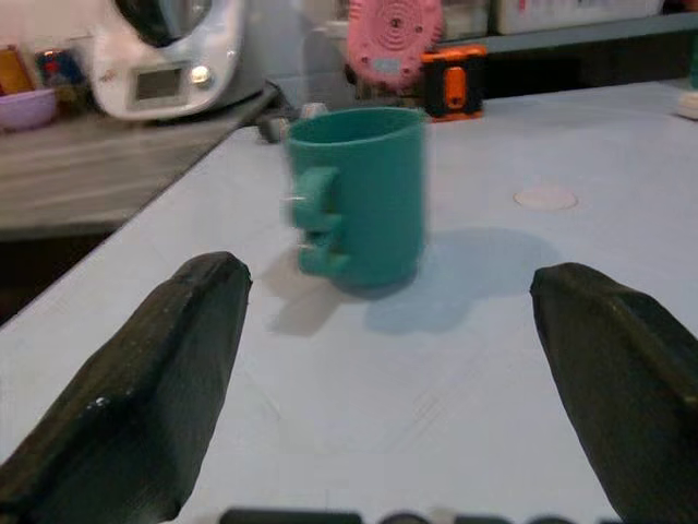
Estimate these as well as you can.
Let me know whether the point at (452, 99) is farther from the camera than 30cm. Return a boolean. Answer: true
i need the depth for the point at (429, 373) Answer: 20.4cm
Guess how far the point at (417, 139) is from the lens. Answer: 22.4cm
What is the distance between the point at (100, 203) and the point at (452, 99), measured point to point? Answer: 43.8cm
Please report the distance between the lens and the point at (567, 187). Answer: 36.4cm
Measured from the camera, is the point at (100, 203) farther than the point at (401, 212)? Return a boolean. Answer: true
